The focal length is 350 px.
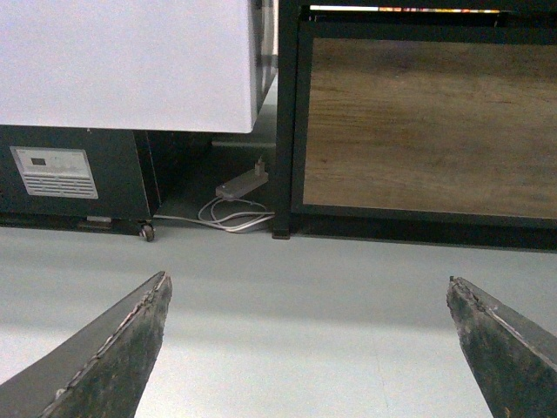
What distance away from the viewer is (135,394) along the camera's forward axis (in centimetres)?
8.2

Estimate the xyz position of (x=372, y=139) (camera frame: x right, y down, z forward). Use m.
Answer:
(0.231, -0.178, 0.844)

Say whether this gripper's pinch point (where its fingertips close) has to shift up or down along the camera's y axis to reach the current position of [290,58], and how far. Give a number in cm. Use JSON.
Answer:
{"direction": "up", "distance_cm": 35.7}

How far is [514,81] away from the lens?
751mm

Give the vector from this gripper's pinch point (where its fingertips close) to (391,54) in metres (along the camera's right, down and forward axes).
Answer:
(0.235, -0.362, 0.641)

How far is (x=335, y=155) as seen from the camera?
0.871 metres

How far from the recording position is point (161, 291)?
92 millimetres

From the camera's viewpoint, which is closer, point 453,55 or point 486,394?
point 486,394

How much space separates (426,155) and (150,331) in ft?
2.886

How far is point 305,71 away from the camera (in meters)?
0.769

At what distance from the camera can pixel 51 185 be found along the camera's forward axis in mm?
959

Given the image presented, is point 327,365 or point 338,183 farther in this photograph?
point 338,183

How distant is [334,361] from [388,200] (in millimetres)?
442

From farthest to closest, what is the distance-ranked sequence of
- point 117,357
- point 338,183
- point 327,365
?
point 338,183 > point 327,365 > point 117,357

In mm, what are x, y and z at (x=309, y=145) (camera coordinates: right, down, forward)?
(78, -166, 863)

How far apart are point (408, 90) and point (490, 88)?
177 mm

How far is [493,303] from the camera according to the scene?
0.085m

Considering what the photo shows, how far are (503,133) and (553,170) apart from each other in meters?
0.173

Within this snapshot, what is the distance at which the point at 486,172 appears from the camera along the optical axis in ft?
2.833

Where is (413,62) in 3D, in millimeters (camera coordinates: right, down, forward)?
(294, -326, 747)

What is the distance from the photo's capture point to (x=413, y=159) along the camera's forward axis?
0.862 meters

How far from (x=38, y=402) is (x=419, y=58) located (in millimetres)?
849

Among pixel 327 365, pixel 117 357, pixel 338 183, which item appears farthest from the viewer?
pixel 338 183

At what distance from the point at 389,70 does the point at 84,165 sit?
0.796 m

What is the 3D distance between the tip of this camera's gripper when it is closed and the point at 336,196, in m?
0.848

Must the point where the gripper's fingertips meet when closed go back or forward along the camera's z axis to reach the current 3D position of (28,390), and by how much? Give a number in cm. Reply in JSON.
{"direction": "back", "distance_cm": 4.3}
